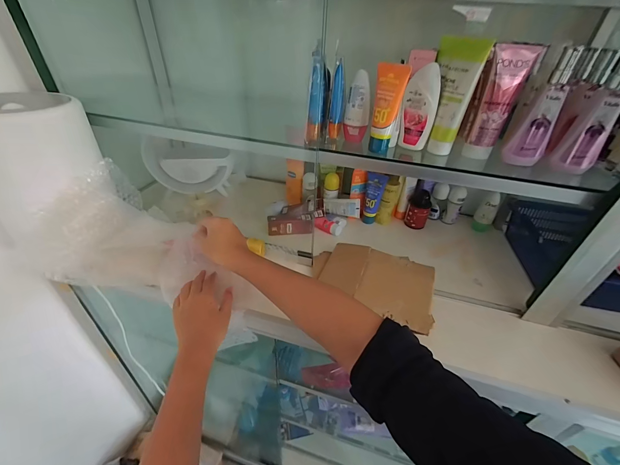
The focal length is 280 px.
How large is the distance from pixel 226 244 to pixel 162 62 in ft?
2.11

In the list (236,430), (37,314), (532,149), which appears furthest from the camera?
(236,430)

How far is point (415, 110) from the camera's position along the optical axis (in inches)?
17.79

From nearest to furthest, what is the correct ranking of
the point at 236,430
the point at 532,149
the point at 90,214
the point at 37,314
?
the point at 532,149 → the point at 90,214 → the point at 37,314 → the point at 236,430

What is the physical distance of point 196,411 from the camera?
35.4 cm

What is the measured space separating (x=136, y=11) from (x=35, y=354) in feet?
3.14

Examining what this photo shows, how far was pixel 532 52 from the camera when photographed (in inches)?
15.31

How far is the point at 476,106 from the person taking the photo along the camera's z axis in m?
0.45

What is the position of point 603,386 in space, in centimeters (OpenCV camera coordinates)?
(47.0, 24.6, 45.1)

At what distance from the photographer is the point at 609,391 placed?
445 millimetres

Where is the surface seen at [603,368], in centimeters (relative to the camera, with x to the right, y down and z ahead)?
(49.6, 22.9, 47.5)

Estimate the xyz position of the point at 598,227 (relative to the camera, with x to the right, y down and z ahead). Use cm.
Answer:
(41.8, -0.7, 40.7)

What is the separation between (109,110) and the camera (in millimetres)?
684

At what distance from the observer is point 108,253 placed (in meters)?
0.54

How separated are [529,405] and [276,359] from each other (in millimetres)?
661

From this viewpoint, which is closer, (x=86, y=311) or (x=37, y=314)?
(x=86, y=311)

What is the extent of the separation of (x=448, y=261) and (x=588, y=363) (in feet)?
0.91

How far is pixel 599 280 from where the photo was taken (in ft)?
1.56

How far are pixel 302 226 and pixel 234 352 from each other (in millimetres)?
788

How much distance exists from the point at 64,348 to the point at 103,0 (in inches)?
36.84

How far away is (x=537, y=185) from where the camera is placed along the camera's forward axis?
16.12 inches

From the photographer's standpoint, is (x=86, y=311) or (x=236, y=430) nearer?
(x=86, y=311)

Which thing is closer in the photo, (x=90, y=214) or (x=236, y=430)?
(x=90, y=214)
